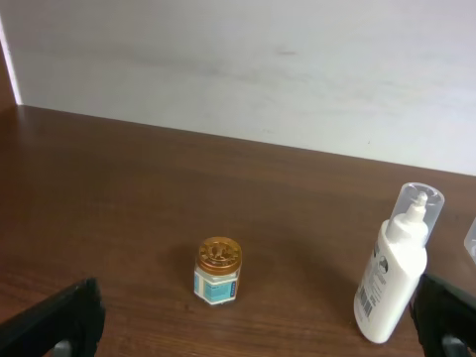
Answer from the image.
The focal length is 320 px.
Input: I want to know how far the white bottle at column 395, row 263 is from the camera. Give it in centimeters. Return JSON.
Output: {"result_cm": 23.2}
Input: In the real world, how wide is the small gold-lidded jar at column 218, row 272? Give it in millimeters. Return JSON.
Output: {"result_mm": 37}
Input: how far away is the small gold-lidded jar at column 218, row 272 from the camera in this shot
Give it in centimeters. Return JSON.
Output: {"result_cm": 26.9}
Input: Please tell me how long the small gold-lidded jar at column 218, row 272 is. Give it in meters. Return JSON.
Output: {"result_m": 0.060}
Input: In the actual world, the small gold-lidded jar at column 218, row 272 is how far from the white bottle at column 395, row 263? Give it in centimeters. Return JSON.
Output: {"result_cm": 13.8}
